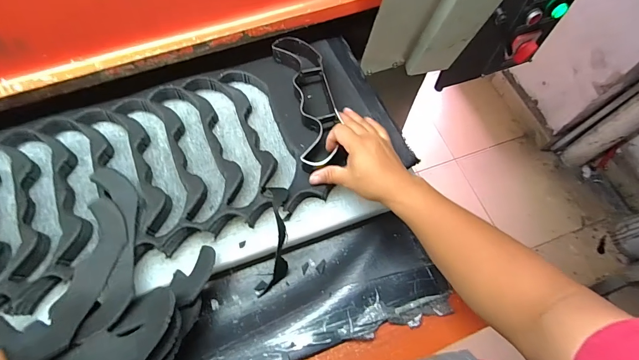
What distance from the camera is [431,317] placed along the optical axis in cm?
45.4

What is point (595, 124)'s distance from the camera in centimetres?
148.0

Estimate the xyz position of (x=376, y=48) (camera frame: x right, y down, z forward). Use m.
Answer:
(0.098, -0.228, 0.609)

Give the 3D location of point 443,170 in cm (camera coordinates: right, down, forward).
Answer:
(61.4, -4.5, 174.5)

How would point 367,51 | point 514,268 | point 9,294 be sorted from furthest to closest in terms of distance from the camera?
point 367,51, point 9,294, point 514,268

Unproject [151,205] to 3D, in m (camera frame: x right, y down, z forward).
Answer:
(-0.225, 0.035, 0.473)

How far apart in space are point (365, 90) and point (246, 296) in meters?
0.350

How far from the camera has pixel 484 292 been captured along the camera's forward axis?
1.245ft

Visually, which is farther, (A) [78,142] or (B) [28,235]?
(A) [78,142]

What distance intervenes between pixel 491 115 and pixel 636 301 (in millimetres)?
1026

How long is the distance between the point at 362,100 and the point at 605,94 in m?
1.345

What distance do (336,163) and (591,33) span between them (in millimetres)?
1398

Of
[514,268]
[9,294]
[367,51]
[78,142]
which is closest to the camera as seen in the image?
[514,268]

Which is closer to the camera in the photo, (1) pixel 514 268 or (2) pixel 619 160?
(1) pixel 514 268

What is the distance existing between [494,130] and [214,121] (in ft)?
5.662

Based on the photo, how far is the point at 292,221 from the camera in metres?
0.485

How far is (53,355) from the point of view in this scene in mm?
356

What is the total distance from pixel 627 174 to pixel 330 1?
1.726 meters

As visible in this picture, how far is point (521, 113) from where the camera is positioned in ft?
5.673

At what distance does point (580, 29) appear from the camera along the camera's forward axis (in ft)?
4.441

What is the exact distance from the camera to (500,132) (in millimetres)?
1839

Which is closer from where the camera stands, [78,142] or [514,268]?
[514,268]

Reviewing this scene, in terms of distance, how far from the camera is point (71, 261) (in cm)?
45.4
